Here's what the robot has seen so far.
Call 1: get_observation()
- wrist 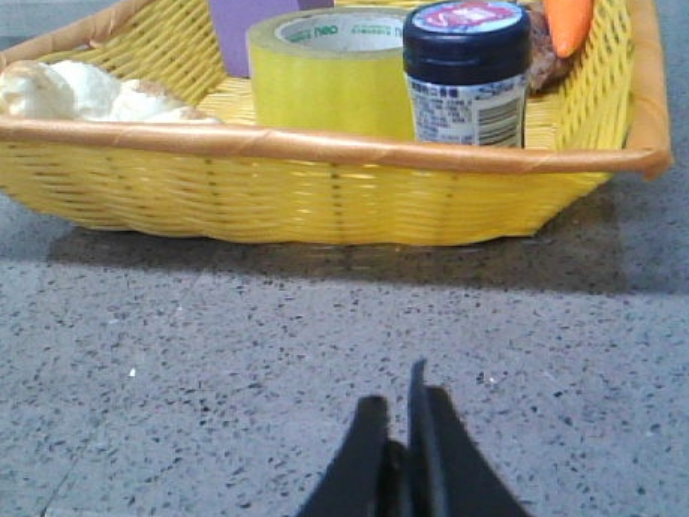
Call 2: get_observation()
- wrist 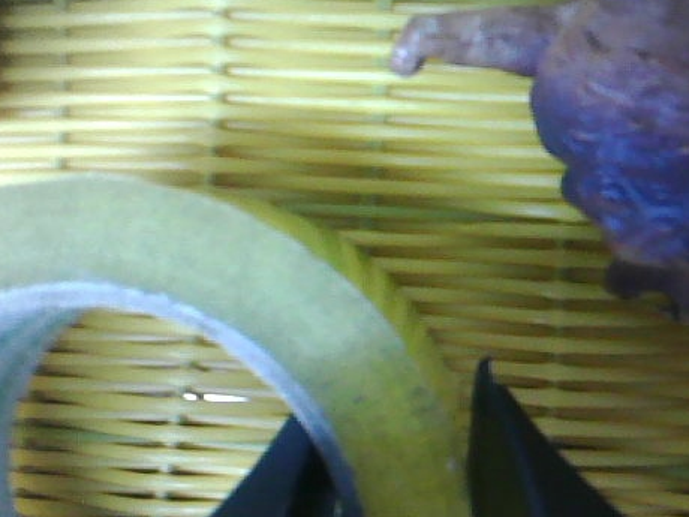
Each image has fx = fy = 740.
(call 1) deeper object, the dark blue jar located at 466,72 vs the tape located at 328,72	tape
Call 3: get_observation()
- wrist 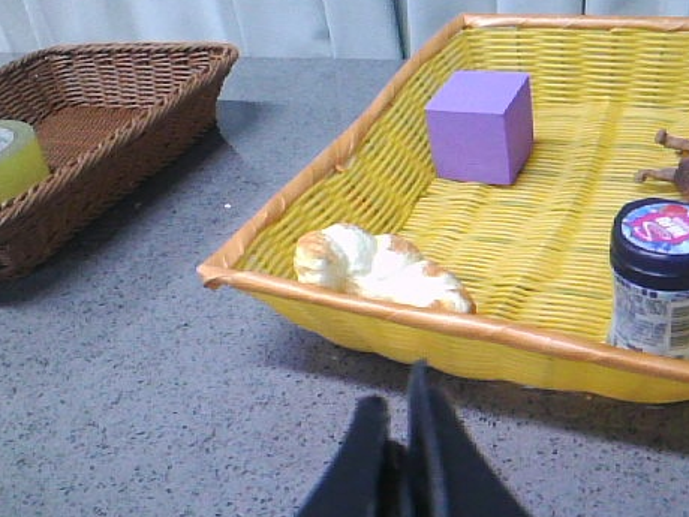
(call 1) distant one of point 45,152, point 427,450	point 45,152
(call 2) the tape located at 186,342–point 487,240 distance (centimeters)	7
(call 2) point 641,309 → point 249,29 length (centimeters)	9
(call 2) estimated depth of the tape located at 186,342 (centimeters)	16
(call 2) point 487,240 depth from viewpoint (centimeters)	14
